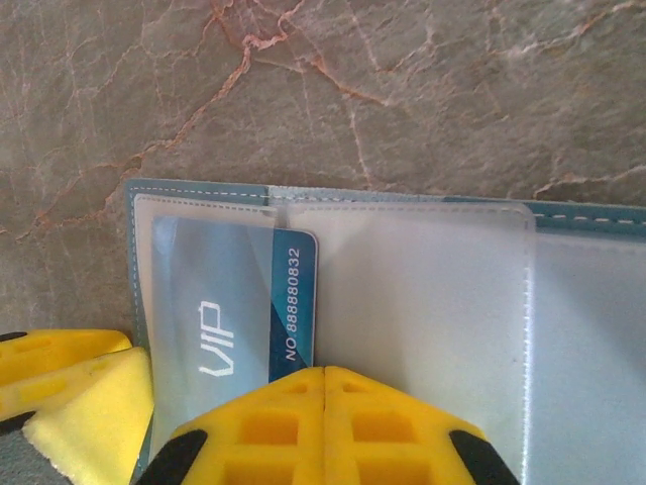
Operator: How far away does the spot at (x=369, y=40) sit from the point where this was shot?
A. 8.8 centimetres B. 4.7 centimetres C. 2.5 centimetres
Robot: A.
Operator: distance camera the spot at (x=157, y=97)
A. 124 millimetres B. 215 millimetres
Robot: A.
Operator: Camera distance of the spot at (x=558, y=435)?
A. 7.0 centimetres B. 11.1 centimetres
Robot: A.
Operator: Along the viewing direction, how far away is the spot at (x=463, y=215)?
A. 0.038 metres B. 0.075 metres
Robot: B.
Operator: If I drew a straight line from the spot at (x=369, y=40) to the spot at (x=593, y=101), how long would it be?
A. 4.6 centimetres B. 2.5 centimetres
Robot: A.
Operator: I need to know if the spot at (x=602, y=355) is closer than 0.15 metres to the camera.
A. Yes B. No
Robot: A.
